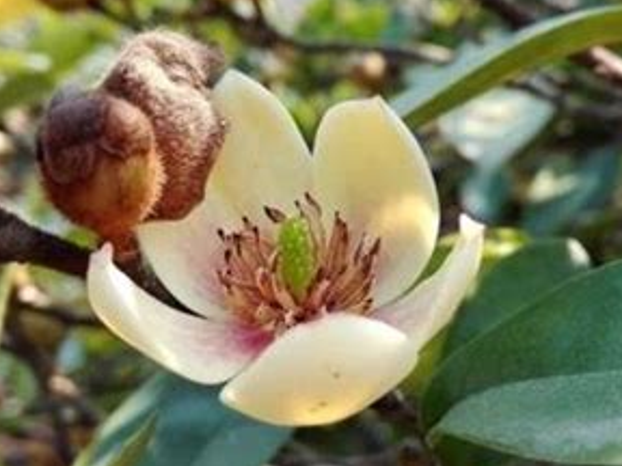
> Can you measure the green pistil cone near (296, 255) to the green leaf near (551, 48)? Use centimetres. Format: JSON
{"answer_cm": 2.9}
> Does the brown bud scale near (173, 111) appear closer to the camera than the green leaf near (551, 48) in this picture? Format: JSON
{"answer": true}
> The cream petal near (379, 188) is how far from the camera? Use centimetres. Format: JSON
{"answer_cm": 19.2}
